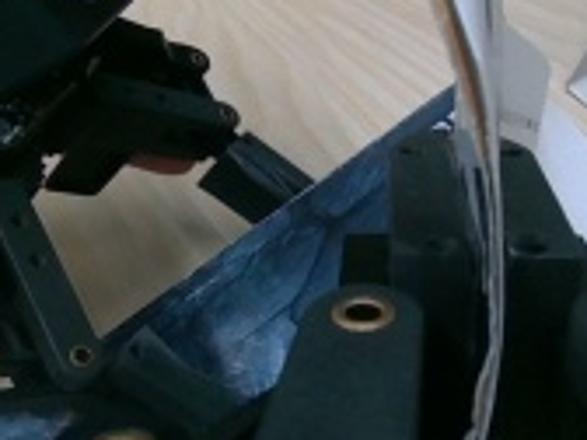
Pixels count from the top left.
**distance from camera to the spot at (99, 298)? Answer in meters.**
0.264 meters

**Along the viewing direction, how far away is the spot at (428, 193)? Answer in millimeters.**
90 millimeters

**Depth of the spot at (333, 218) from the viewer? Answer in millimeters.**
251 millimeters

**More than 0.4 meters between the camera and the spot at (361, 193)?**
no

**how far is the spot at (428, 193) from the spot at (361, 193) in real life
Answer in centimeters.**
16.2 centimeters

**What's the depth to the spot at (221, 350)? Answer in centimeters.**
23.8 centimeters

